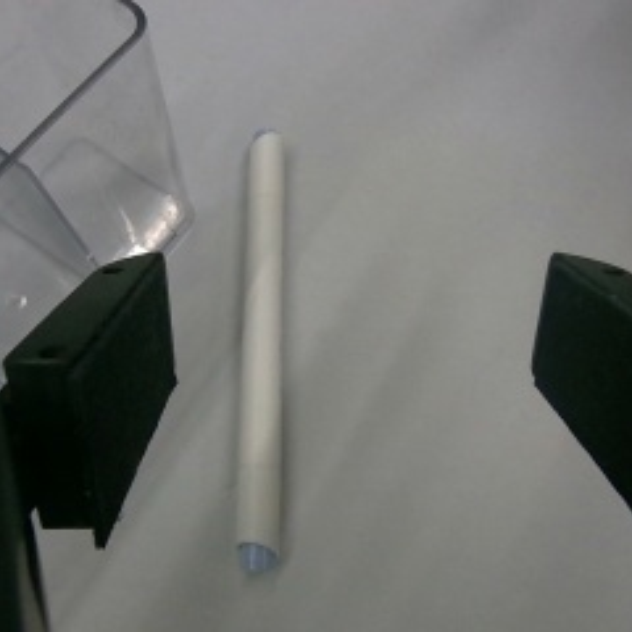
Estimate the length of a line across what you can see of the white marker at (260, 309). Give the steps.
Physical span ≈ 15.0 cm
Endpoints: (258, 570), (262, 133)
Span in pixels = √((262 - 258)² + (570 - 133)²) = 437 px
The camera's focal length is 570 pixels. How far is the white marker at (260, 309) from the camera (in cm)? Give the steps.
Distance from the camera = focal length · physical span / span in pixels = 570 · 15.0 / 437 = 19.6 cm
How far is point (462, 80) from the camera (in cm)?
23.4
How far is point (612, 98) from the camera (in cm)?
23.5
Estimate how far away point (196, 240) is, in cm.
20.6
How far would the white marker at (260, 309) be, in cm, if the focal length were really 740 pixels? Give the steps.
Distance from the camera = focal length · physical span / span in pixels = 740 · 15.0 / 437 = 25.4 cm
